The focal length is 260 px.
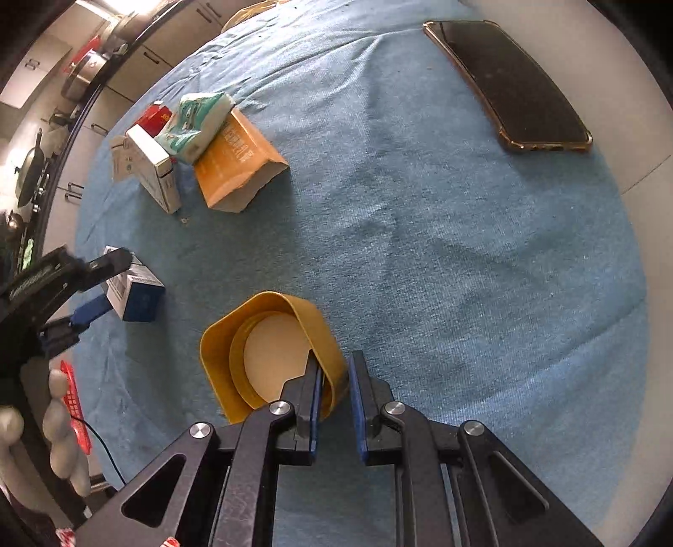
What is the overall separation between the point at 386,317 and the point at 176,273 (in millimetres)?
165

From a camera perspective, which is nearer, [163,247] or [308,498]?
[308,498]

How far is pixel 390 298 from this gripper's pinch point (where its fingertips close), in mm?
44

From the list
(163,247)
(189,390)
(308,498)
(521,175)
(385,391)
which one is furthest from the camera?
(163,247)

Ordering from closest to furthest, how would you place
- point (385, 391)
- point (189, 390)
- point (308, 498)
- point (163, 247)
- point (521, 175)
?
1. point (385, 391)
2. point (521, 175)
3. point (308, 498)
4. point (189, 390)
5. point (163, 247)

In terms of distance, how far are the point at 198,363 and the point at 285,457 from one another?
0.133 m

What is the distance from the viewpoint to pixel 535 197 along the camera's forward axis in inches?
4.28

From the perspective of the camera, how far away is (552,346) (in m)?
0.100

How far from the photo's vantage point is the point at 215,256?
0.170 m

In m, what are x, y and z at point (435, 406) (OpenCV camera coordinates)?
(0.054, 0.060, 0.118)

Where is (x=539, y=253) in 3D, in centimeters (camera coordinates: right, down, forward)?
(11.3, -2.0, 10.7)

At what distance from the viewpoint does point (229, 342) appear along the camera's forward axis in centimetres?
13.5

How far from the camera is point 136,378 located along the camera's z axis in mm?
195

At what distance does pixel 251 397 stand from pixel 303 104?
20.7 centimetres

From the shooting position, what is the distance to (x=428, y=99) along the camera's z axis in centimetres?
13.3

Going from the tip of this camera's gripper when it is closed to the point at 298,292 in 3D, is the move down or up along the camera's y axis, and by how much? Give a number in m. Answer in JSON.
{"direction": "up", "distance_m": 0.036}

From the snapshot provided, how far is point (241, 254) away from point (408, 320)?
112 millimetres

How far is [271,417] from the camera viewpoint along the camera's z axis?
73 millimetres

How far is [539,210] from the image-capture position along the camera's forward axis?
108 mm

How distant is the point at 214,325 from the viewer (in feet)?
0.408

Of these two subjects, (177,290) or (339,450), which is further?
(177,290)

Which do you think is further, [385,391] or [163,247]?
[163,247]

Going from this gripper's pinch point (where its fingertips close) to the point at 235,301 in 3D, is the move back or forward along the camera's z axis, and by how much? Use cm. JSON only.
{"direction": "forward", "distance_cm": 3.1}

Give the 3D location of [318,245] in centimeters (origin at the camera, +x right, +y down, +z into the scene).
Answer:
(-0.8, -2.6, 14.6)

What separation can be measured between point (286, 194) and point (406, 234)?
80 mm

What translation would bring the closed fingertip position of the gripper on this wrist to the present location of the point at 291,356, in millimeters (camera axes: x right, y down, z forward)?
(-22, -3, 1)

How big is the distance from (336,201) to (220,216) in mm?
89
